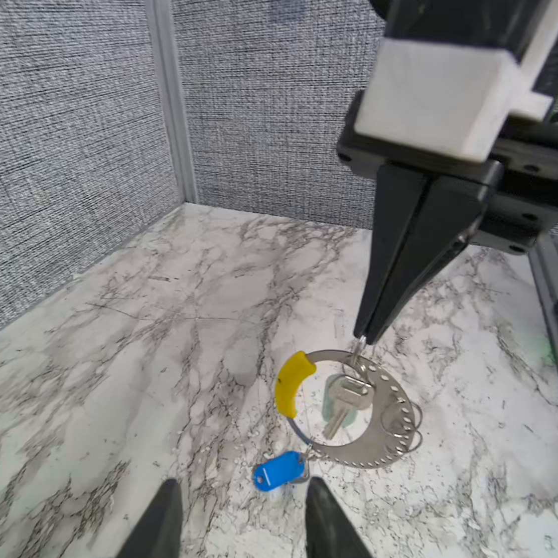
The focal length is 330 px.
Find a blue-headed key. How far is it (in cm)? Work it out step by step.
Pixel: (281, 470)
Edges: (254, 482), (305, 460)
Span in the image = √((305 − 254)² + (482 − 460)²) = 56 px
Real span ≈ 5.1 cm
Depth = focal length × real span ÷ span in the image = 330 × 5.1 ÷ 56 = 30.1 cm
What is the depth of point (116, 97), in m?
0.662
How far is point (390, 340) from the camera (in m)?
0.433
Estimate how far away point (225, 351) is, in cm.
43.8
